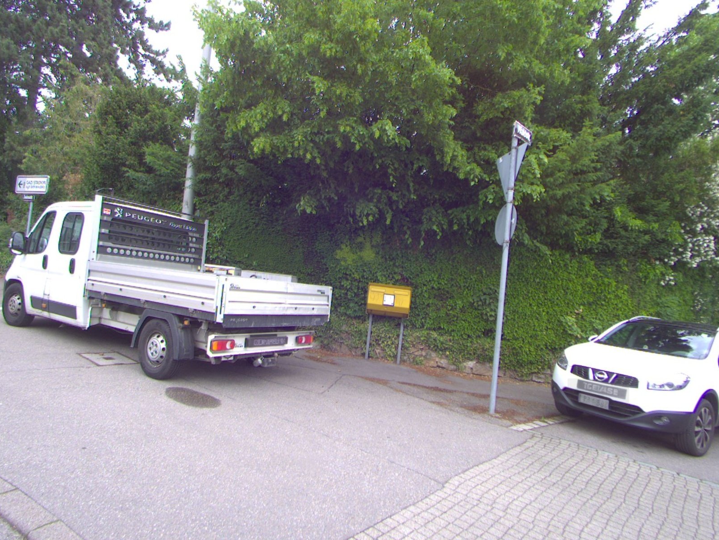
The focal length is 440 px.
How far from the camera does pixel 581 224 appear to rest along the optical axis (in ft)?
29.9

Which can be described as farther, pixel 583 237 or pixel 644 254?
pixel 644 254

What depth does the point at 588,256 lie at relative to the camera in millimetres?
9220

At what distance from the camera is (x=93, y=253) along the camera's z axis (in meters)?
6.25

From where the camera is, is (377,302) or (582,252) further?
(582,252)

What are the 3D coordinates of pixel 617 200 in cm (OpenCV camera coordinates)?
(500, -129, 881)

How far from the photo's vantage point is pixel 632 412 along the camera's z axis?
5629 millimetres

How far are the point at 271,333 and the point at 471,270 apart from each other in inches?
174

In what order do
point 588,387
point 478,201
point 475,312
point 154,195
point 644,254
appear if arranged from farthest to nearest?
point 154,195, point 644,254, point 475,312, point 478,201, point 588,387

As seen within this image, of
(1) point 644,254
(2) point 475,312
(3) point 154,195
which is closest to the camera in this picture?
(2) point 475,312

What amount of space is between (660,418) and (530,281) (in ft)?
13.2

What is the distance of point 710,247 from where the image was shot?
9.94 m

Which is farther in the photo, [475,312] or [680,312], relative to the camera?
[680,312]

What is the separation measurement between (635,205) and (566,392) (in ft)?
20.0

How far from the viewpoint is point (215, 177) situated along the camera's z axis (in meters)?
9.56

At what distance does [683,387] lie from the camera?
534cm

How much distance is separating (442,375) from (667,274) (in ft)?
18.5

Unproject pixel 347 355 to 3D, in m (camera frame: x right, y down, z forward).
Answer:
(-0.26, 1.70, 9.11)

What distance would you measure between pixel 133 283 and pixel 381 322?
4918 millimetres

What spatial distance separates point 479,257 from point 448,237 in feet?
2.36

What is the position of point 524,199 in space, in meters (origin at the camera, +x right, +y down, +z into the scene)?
(2.89, -1.19, 7.90)

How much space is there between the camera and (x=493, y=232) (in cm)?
843

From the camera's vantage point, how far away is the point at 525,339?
29.4ft
